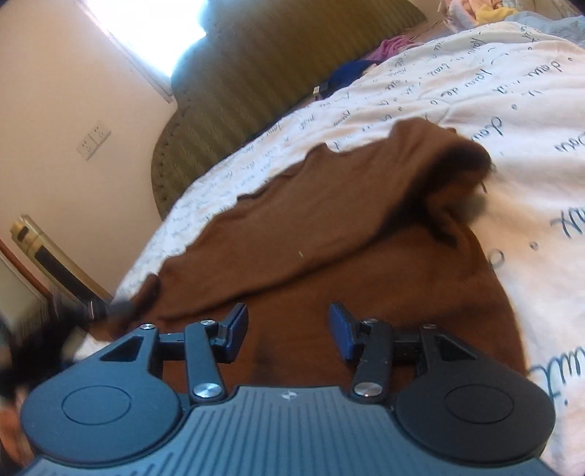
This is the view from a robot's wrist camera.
### In this picture, how far from the camera is the white script-printed bedspread at (475, 91), in millimeters? Digits only.
200

### Estimate the distance between the camera and pixel (234, 164). In millimeters, please. Digits only.
592

### Let me know the depth of the olive padded headboard at (263, 62). In millimeters, please. Digits only.
1042

### Measure the straight-line distance from the white script-printed bedspread at (475, 91) to the olive padded headboard at (263, 62). In millimeters, please. Digits only.
1130

